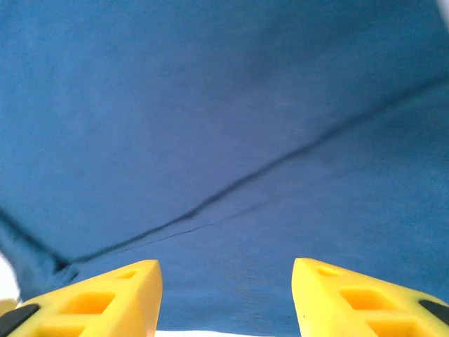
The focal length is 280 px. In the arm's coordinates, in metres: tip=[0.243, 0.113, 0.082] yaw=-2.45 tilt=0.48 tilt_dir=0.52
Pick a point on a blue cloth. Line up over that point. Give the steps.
Blue cloth: pixel (223, 140)
Spot straight below the gripper: (285, 186)
Error right in the image: about -0.039 m
Error up in the image: about 0.022 m
Image right, in the arm's axes = (cos(yaw), sin(yaw)) = (cos(-2.45), sin(-2.45)) = (-0.770, -0.638)
Image up, in the arm's axes = (-sin(yaw), cos(yaw)) = (0.638, -0.770)
Move = error right * image right + error up * image up = -0.039 * (-0.770, -0.638) + 0.022 * (0.638, -0.770) = (0.044, 0.008) m
New position = tip + move = (0.243, 0.113) + (0.044, 0.008) = (0.287, 0.121) m
Distance to move = sqrt(0.044^2 + 0.008^2) = 0.045 m
Lined up before the move (within 0.02 m)? 0.045 >= 0.02, so no
